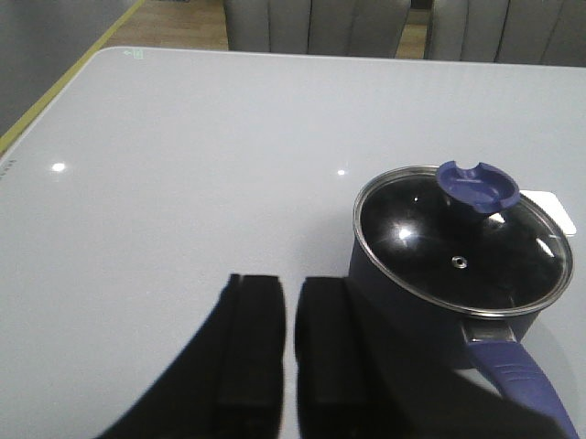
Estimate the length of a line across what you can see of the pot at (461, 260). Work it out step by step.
Physical size ≈ 15.8 cm
Edge pixels: (441, 358), (537, 206)
Size in pixels = √((537 - 441)² + (358 - 206)²) = 180 px
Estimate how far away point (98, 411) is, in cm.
33.5
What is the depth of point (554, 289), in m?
0.331
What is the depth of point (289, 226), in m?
0.495
